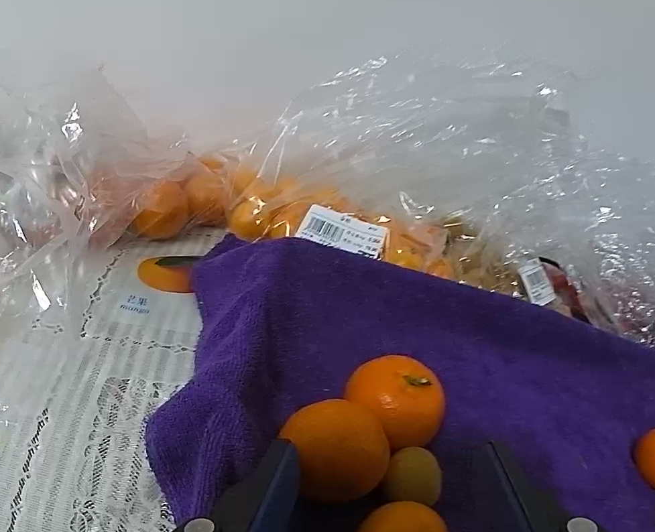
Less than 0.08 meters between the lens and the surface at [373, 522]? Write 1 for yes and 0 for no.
0
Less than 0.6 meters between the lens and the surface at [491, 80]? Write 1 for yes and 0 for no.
1
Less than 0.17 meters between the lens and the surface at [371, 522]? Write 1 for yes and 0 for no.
1
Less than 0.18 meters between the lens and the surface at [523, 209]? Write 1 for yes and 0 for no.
0
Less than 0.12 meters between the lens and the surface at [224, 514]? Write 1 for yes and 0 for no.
1
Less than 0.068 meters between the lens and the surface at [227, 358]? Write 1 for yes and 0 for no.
0
